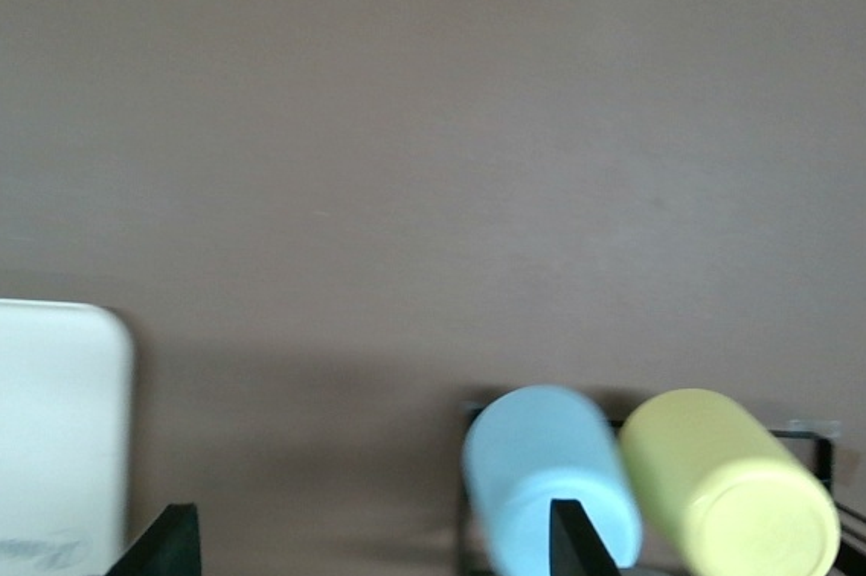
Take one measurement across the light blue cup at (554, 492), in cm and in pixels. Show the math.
Actual size ≈ 6.4 cm
Opposite edges: (478, 518), (622, 470)
Size in the image = √((622 - 478)² + (518 - 470)²) = 152 px
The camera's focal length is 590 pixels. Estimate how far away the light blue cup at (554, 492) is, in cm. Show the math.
Depth = focal length · actual size / size in the image = 590 · 6.4 / 152 = 24.8 cm
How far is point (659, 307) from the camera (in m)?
0.38
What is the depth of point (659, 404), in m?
0.30
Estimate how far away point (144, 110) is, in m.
0.40
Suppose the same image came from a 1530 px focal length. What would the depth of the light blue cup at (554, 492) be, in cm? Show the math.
Depth = focal length · actual size / size in the image = 1530 · 6.4 / 152 = 64.4 cm
